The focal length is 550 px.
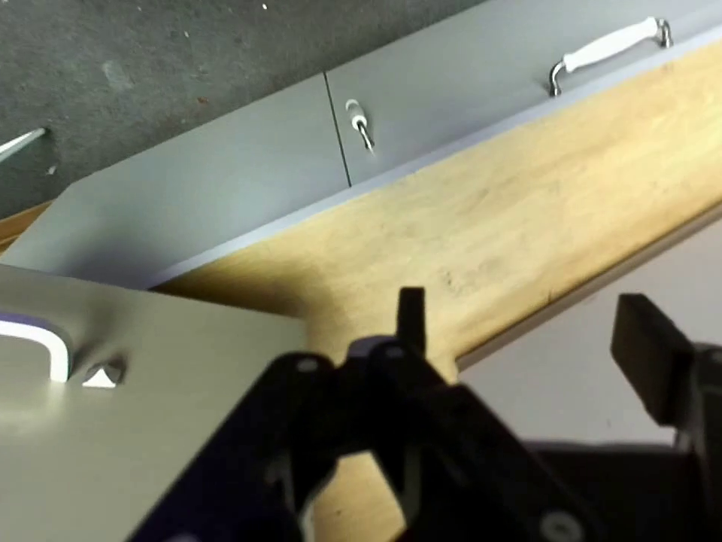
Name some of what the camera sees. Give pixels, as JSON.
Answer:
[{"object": "wooden counter", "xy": [497, 211]}]

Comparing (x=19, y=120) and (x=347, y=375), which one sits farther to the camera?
(x=19, y=120)

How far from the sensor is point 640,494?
8.2 cm

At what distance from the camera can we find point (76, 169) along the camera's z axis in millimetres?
1435

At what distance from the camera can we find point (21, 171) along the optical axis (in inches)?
56.14

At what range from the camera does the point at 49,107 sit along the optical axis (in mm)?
1360

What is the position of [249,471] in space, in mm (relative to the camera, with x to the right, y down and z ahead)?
(-18, 32, 90)

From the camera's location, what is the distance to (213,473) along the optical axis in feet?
0.297

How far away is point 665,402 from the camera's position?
122 millimetres

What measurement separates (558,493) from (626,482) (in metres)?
0.020

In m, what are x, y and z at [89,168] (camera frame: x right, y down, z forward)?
(-0.667, -0.254, 1.435)

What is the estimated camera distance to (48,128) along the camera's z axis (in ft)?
4.532

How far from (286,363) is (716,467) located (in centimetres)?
8.3

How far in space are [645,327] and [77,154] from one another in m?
1.524

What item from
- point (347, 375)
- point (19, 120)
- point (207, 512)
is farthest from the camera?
point (19, 120)

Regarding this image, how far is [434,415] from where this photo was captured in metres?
0.093

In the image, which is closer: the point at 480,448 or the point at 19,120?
the point at 480,448
